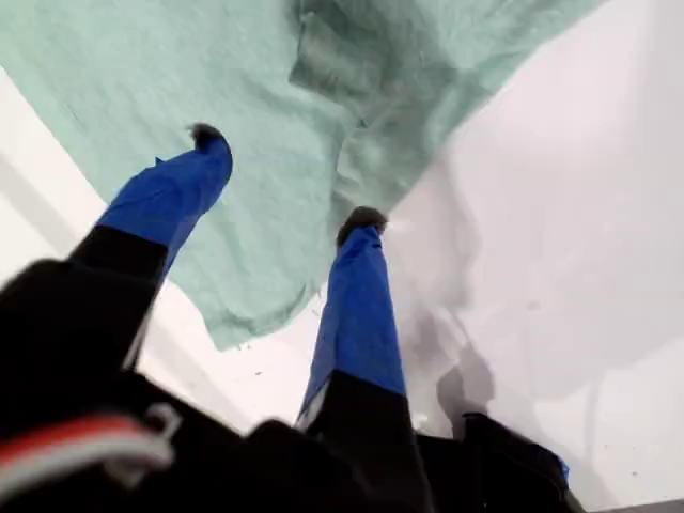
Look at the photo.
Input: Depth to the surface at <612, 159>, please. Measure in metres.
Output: approx. 0.222 m
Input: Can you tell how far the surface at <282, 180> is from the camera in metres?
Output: approx. 0.298 m
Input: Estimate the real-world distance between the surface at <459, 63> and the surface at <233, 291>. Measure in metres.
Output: approx. 0.208 m
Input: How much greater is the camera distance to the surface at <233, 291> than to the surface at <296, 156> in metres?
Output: approx. 0.066 m
